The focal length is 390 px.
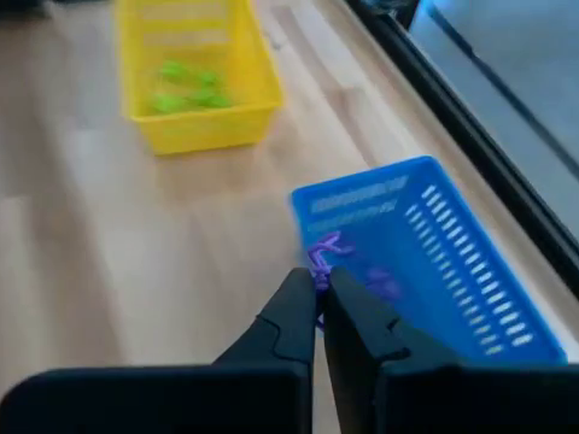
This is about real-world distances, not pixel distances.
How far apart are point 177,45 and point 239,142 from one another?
130 millimetres

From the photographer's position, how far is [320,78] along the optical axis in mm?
391

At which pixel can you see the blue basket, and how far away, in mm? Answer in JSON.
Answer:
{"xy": [422, 261], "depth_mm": 298}

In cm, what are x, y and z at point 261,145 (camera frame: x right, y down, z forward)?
(-2.4, -6.2, 33.8)

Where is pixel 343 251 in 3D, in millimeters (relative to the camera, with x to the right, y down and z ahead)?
(37, 24, 273)

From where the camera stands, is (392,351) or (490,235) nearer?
(392,351)

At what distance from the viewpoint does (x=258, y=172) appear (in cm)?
32.4

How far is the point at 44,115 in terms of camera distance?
321 millimetres

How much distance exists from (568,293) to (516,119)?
5.596 ft

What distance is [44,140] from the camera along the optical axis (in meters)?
0.309

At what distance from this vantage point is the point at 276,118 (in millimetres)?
356

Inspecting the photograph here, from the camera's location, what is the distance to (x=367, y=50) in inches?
16.71

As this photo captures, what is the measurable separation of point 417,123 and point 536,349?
0.225 metres

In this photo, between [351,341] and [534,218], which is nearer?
[351,341]

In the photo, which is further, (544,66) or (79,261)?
(544,66)

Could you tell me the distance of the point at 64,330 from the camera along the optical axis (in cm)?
24.2

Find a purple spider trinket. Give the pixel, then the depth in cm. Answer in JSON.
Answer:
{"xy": [321, 276], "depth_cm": 10.0}

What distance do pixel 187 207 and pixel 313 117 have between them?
14.6cm

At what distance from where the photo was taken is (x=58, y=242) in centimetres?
26.9
